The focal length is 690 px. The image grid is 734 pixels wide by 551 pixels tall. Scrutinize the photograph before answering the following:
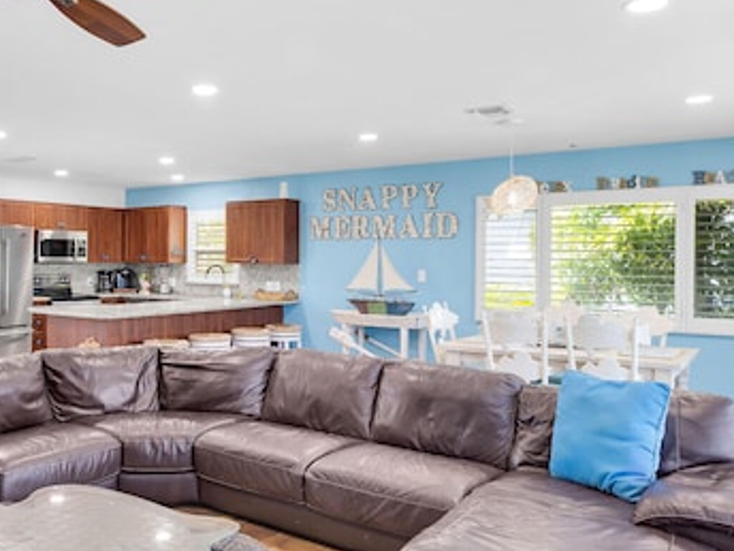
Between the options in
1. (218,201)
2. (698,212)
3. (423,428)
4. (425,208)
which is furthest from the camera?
(218,201)

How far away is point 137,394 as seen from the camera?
4148mm

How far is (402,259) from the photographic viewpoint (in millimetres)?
7731

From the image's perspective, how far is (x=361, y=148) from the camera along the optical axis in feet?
21.4

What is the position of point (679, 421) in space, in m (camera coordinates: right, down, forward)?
(1.26, 0.60, 3.16)

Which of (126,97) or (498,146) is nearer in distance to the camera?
(126,97)

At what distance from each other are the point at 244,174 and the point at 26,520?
6.41m

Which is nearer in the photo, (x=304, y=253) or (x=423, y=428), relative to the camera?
(x=423, y=428)

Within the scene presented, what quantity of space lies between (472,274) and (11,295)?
202 inches

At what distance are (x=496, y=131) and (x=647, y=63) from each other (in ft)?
6.32

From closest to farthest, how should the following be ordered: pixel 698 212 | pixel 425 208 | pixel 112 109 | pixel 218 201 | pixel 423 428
pixel 423 428 → pixel 112 109 → pixel 698 212 → pixel 425 208 → pixel 218 201

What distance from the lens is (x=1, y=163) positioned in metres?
7.03

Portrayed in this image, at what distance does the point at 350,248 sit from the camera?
8094 mm

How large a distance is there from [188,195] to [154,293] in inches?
59.4

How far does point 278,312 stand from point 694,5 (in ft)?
19.4

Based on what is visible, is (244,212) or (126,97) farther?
(244,212)

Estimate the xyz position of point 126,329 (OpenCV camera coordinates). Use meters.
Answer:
(-2.12, 0.48, 5.79)

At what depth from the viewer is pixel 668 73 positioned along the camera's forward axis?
163 inches

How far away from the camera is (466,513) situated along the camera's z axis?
2718 mm

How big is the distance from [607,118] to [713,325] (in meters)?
2.15

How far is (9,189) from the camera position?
26.4ft

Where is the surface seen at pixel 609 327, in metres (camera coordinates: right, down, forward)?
(1.45, 0.32, 4.60)

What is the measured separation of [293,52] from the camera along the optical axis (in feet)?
11.4
